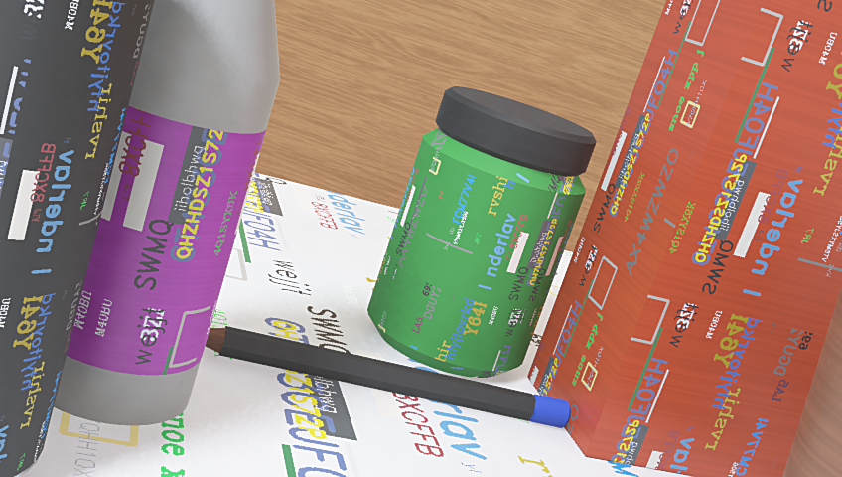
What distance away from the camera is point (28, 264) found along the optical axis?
0.697ft

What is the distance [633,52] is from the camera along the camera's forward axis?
290.3cm

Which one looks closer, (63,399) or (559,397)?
(63,399)

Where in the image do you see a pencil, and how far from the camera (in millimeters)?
(387, 376), 349 millimeters

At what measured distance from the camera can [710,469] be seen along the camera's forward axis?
14.42 inches

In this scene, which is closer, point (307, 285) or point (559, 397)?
point (559, 397)

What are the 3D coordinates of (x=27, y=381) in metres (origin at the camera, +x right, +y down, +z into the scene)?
(-0.082, 0.030, 0.224)

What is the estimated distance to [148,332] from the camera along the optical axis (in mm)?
272

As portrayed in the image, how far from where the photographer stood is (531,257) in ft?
1.227

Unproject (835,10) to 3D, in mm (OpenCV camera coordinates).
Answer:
(124, -68, 321)

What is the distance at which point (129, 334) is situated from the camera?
271 mm

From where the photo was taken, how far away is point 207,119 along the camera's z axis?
10.17 inches

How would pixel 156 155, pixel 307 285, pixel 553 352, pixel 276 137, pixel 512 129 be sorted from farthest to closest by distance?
1. pixel 276 137
2. pixel 307 285
3. pixel 553 352
4. pixel 512 129
5. pixel 156 155

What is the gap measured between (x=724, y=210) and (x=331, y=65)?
2752 millimetres

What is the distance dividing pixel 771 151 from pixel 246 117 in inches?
6.52

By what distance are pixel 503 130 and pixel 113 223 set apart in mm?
147

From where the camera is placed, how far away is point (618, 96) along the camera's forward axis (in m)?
2.934

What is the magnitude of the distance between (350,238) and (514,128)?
171mm
